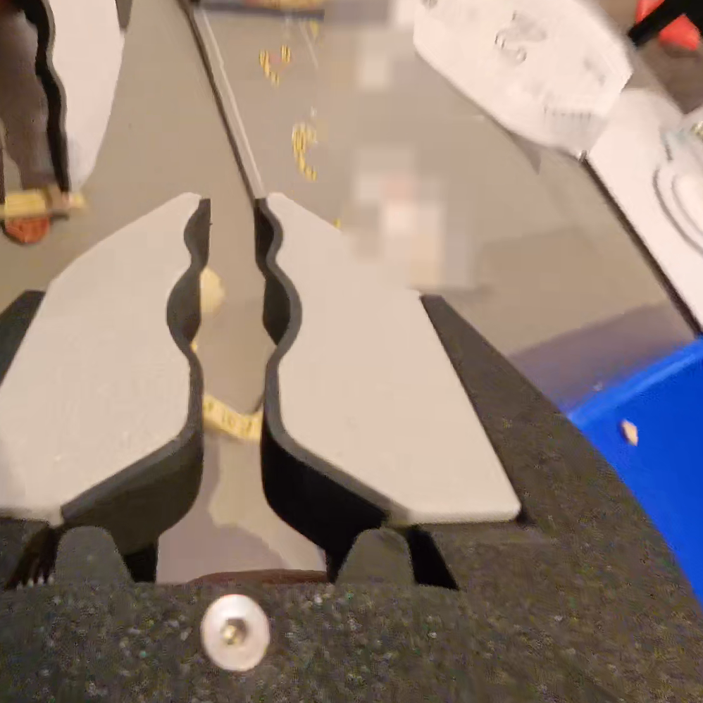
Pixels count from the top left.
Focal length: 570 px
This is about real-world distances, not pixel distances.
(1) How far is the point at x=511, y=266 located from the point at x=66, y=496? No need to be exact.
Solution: 0.30 metres
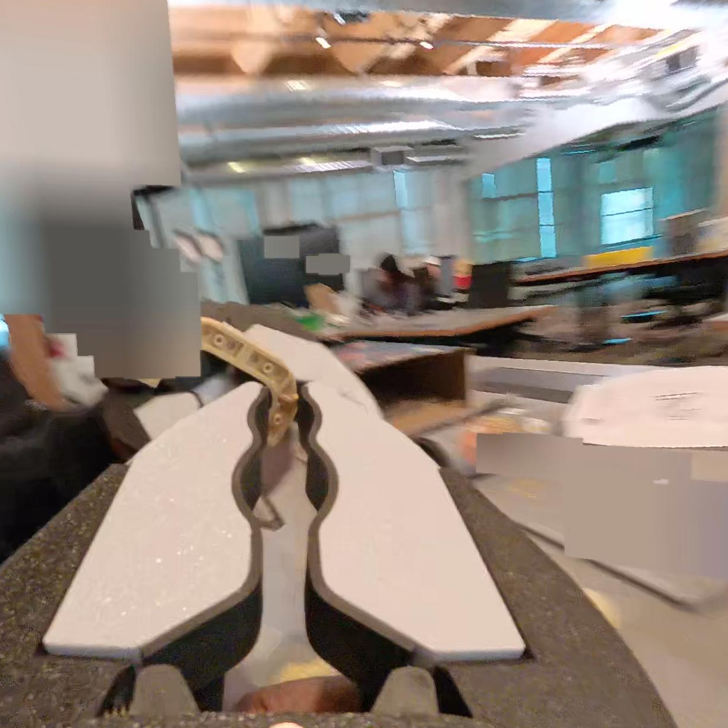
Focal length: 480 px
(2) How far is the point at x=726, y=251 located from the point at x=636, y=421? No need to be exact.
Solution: 4.15 metres
